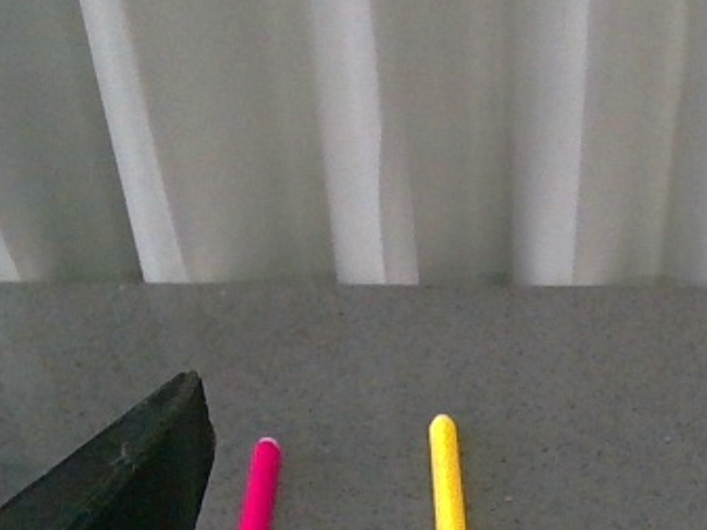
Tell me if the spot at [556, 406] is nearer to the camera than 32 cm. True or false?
False
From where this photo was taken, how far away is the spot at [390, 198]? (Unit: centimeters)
Approx. 61.6 cm
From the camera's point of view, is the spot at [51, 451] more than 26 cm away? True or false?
True
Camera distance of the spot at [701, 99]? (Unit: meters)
Approx. 0.567 m
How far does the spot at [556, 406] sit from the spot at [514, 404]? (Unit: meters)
Approx. 0.027 m
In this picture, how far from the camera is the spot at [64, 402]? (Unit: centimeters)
Approx. 57.6 cm
